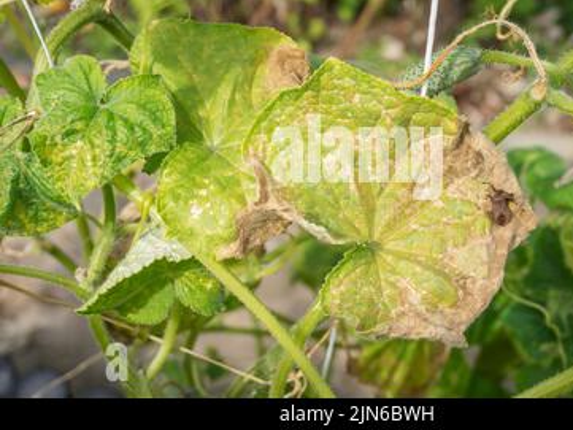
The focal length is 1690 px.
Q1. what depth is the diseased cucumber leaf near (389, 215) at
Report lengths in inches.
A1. 29.6

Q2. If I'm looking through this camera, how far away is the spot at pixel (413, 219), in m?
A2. 0.754

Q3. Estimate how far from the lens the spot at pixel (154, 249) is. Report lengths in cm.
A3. 80.8

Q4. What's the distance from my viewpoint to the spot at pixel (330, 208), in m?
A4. 0.746

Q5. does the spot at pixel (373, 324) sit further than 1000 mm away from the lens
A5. nope

